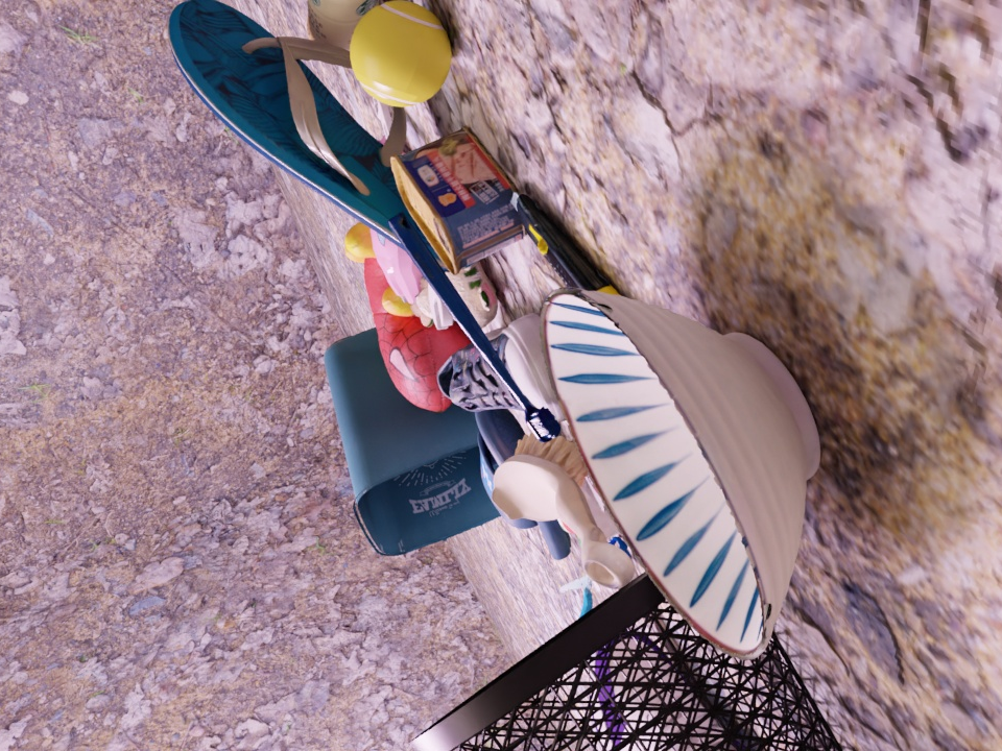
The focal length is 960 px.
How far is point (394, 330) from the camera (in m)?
0.965
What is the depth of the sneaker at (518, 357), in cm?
77.5
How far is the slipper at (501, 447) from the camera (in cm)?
91.8
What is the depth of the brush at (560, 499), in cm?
61.8
